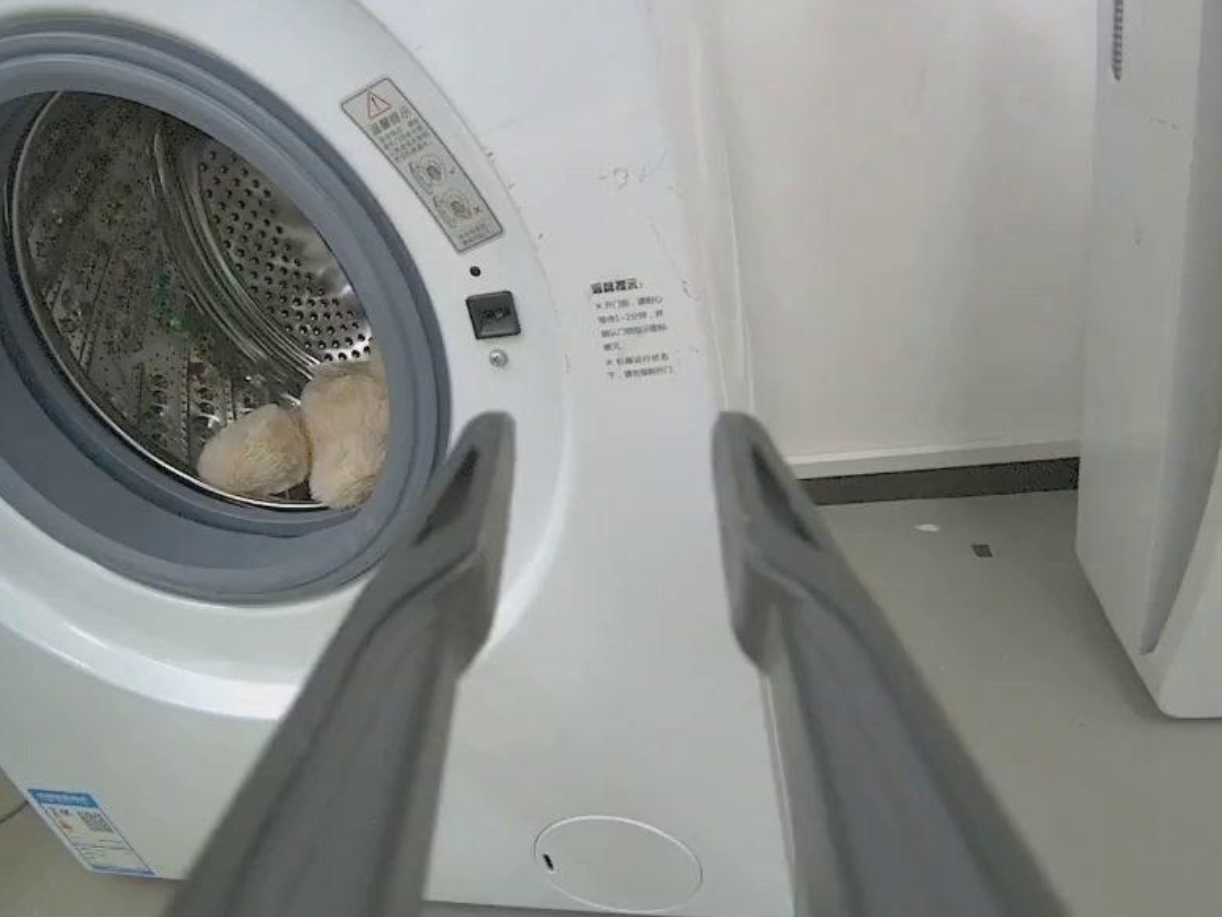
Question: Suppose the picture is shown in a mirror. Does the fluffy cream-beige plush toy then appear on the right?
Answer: Yes

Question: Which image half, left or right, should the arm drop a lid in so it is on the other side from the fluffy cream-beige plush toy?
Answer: Right

